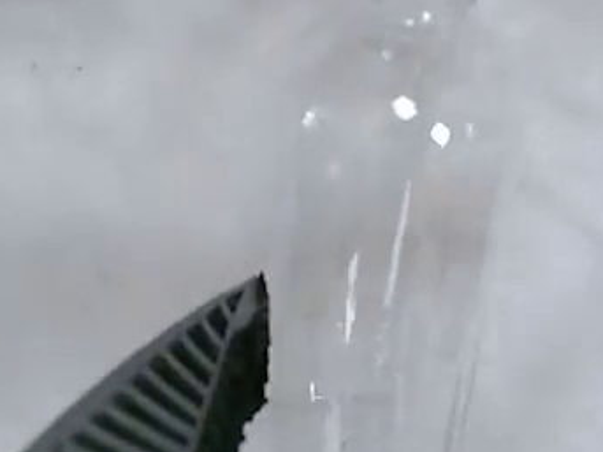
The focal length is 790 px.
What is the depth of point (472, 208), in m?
0.162
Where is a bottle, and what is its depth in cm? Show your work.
Location: (396, 162)
Opposite edges: (283, 226), (486, 253)
Size in pixels = √((486 − 283)² + (253 − 226)²) = 205 px
Physical size ≈ 4.3 cm
Distance from the camera = focal length × physical size / size in pixels = 790 × 4.3 / 205 = 16.6 cm
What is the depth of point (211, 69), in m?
0.150
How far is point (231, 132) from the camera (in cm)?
15.5
